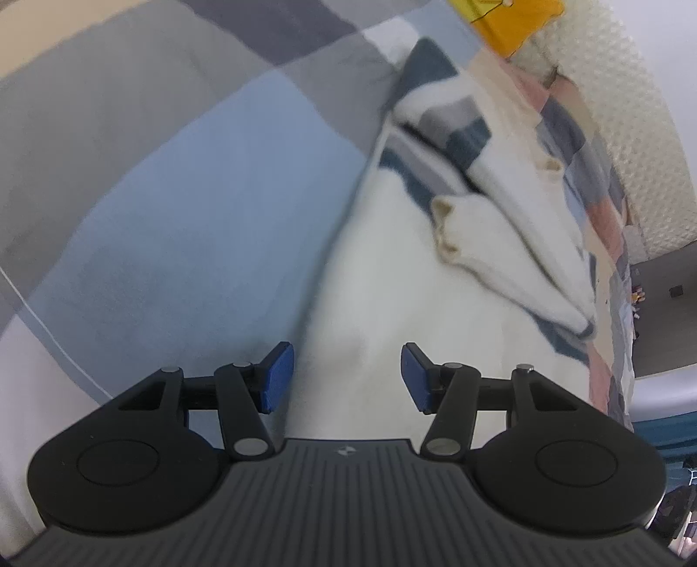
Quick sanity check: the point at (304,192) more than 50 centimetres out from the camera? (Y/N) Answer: N
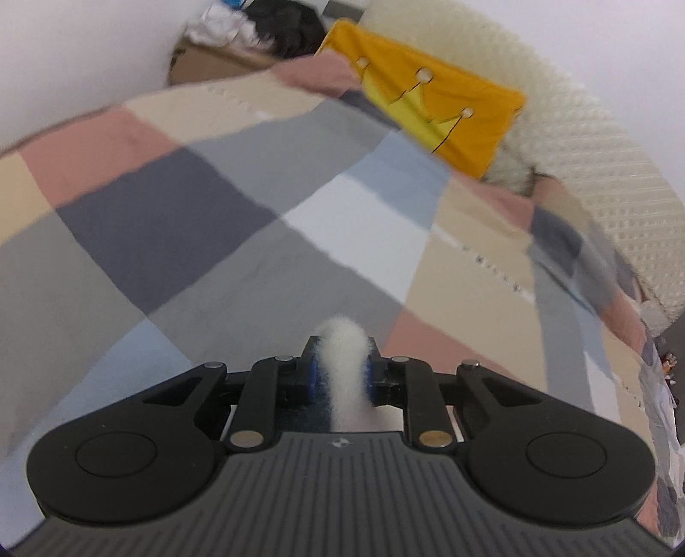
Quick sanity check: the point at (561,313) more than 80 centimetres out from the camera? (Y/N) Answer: N
